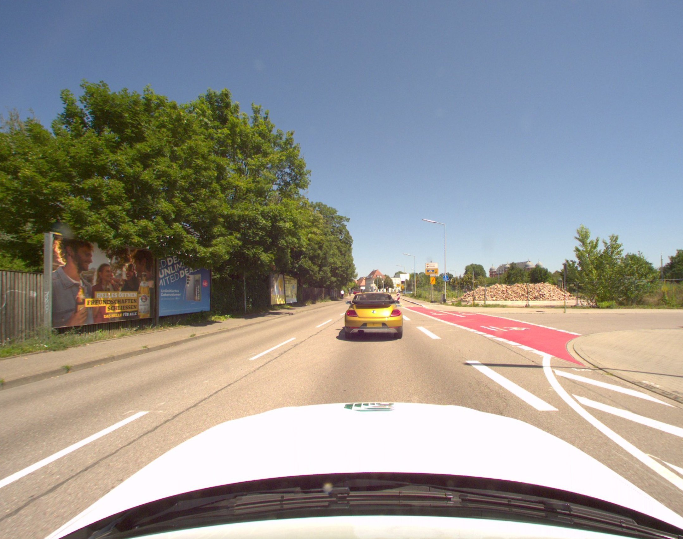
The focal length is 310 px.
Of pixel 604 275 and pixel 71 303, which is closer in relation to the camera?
pixel 71 303

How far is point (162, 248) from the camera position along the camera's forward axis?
11826 millimetres

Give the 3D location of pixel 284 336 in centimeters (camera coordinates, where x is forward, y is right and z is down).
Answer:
(1105, -200, 238)

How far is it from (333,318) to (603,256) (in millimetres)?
21931

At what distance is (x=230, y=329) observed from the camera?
1301 centimetres

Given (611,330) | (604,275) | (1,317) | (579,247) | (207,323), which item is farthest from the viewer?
(579,247)

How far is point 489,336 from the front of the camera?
31.4 ft

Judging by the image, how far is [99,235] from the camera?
31.8 feet

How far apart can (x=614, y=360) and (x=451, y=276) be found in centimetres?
2526

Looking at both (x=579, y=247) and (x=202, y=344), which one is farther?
(x=579, y=247)

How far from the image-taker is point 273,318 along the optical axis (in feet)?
60.0

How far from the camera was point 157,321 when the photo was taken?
12.6 meters

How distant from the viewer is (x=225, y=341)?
34.2 feet

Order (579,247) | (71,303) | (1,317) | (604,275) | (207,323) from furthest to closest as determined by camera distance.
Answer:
(579,247), (604,275), (207,323), (71,303), (1,317)

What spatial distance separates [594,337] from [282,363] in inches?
377

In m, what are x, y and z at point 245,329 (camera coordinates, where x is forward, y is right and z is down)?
(13.85, -4.22, 2.67)

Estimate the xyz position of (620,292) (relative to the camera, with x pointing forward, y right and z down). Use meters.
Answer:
(22.08, 21.71, 1.76)

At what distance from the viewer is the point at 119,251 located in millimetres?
10332

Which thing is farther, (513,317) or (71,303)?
(513,317)

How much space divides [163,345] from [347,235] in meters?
40.6

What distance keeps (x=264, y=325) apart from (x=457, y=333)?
9.43 meters

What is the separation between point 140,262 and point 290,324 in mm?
6685

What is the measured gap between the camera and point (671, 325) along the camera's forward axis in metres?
11.5
